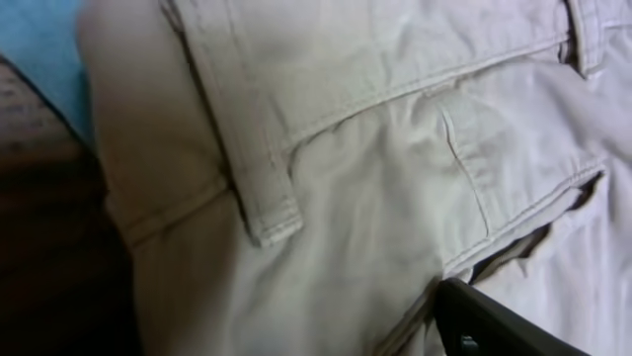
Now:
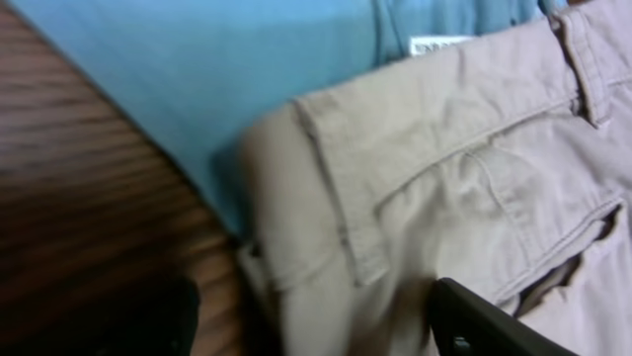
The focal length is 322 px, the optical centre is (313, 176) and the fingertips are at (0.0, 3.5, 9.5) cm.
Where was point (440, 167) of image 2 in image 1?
[387, 107]
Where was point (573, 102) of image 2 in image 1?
[561, 46]
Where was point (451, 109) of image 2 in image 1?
[410, 37]
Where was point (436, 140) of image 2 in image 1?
[387, 75]
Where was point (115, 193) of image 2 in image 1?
out of view
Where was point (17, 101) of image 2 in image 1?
out of view
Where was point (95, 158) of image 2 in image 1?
out of view
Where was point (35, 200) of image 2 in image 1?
out of view
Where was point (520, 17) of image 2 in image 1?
out of view
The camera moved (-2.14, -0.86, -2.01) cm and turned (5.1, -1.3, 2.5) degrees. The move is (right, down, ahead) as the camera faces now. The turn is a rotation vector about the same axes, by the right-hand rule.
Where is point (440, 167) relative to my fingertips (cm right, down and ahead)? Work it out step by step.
Match in image 1: (387, 107)
Lens distortion: small
Corrected for the turn = (387, 107) rotated by (-5.1, 1.3, -2.5) degrees = (391, 133)
Shift in x = 391 - 440 = -49 px
Pixels from centre = 391 - 313 = 78 px
Depth = (focal length * move right - pixels from centre * move ahead) / shift = (322 * (-2.14) - 78 * (-2.01)) / (-49) = (-689.08 - (-156.78)) / (-49) = -532.3 / (-49) = 10.9 cm
Right of the camera = (x - centre x) * depth / focal length = (440 - 313) * 10.9 / 322 = 4.3 cm
Down from the camera = (y - centre y) * depth / focal length = (167 - 176) * 10.9 / 322 = -0.3 cm
From the fingertips = (right, down, depth) - fingertips = (4.3, -0.3, 10.9) - (0.0, 3.5, 9.5) = (4.3, -3.8, 1.4) cm
Between the fingers? no
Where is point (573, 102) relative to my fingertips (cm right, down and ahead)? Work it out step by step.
Match in image 1: (561, 46)
Lens distortion: small
Corrected for the turn = (561, 46) rotated by (-5.1, 1.3, -2.5) degrees = (559, 66)
Shift in y = 66 - 102 = -36 px
Pixels from centre = 66 - 176 = -110 px
Depth = (focal length * move down - pixels from centre * move ahead) / shift = (322 * (-0.86) - (-110) * (-2.01)) / (-36) = (-276.92 - 221.1) / (-36) = -498.02 / (-36) = 13.8 cm
Right of the camera: about 11.3 cm
Down from the camera: about -3.2 cm
From the fingertips = (right, down, depth) - fingertips = (11.3, -3.2, 13.8) - (0.0, 3.5, 9.5) = (11.3, -6.7, 4.3) cm
Between the fingers? no
